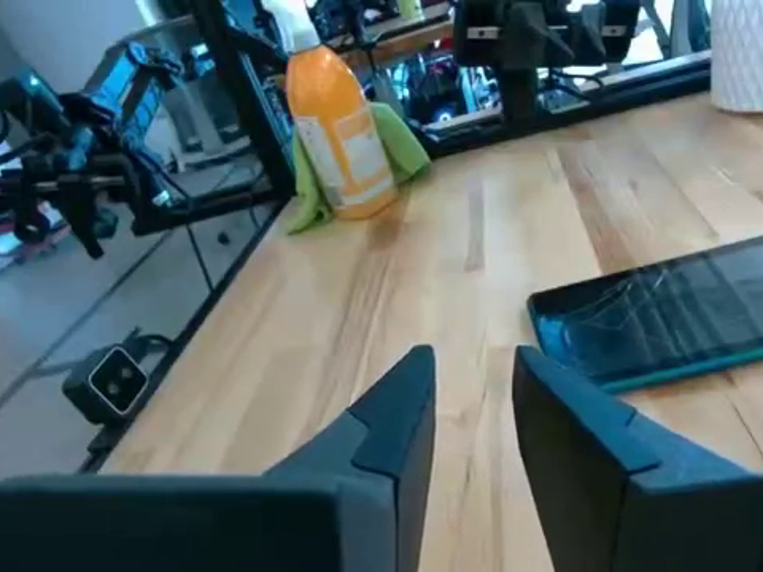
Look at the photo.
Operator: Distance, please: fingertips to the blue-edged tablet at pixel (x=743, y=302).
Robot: 28.7cm
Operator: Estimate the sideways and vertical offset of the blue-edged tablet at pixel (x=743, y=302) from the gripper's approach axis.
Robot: right 18.3cm, then down 7.0cm
